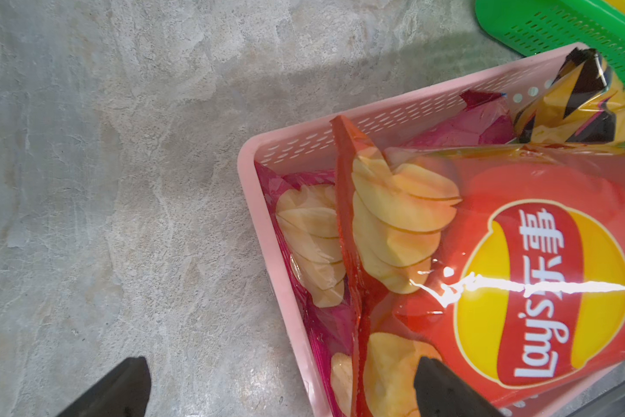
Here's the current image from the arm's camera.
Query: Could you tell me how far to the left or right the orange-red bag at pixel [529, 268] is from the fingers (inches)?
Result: Right 4.1in.
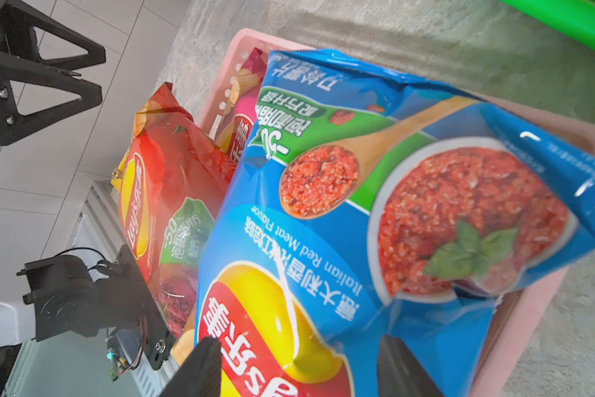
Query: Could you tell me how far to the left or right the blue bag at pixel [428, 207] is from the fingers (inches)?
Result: Right 1.7in.
